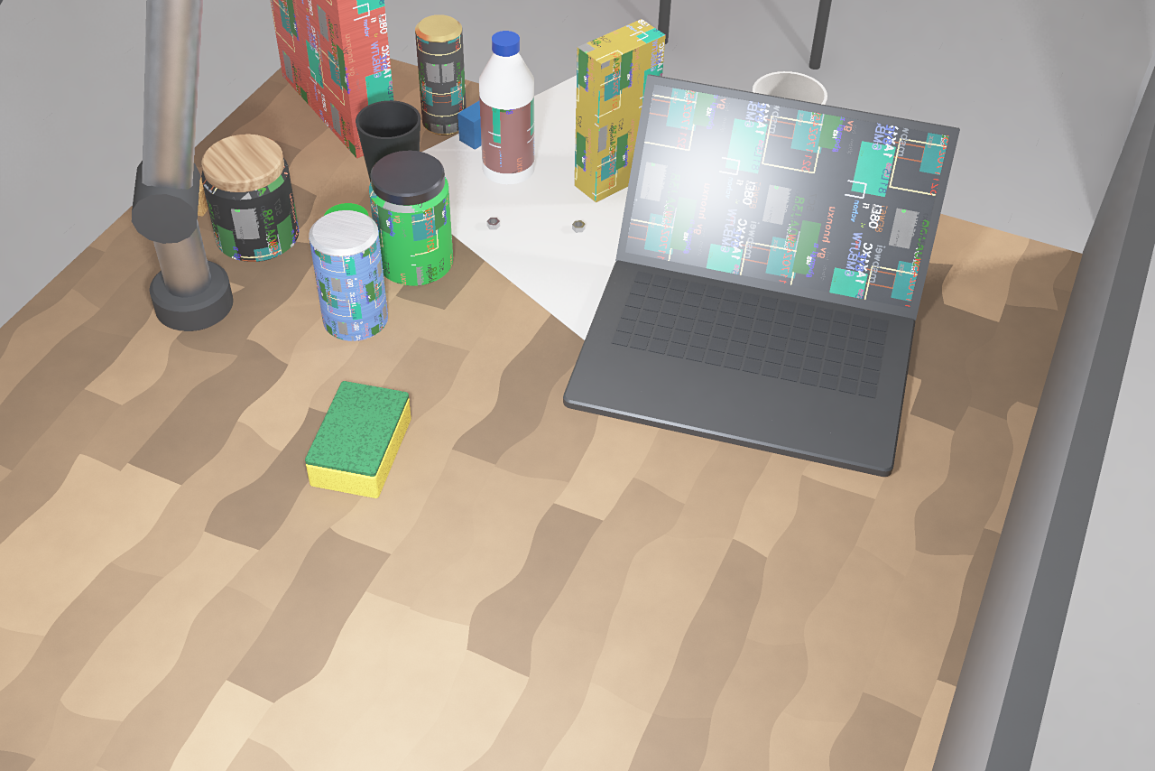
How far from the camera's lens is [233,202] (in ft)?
4.496

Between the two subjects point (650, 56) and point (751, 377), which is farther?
point (650, 56)

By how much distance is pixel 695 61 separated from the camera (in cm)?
328.8

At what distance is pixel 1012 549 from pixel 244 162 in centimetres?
84.1

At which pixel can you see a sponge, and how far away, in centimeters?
(358, 439), 122.0 centimeters

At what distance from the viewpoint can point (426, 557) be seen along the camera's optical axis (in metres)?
1.177

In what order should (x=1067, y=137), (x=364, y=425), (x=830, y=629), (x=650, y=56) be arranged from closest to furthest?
1. (x=830, y=629)
2. (x=364, y=425)
3. (x=650, y=56)
4. (x=1067, y=137)

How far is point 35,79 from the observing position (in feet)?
10.442

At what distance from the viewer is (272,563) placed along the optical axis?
117.0cm

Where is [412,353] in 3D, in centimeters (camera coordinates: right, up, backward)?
(-16.5, 3.2, -134.8)

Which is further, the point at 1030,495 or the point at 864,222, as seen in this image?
the point at 864,222

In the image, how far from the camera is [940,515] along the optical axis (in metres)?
1.220

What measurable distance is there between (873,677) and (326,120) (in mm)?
919

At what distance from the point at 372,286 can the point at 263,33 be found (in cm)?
224.1

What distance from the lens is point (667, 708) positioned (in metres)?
1.081

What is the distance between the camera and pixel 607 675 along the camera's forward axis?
1.100 meters

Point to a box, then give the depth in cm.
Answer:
(612, 105), 143.1 cm

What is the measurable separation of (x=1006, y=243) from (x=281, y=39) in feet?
2.878

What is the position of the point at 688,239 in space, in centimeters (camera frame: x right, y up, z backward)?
(11.7, 15.3, -141.0)
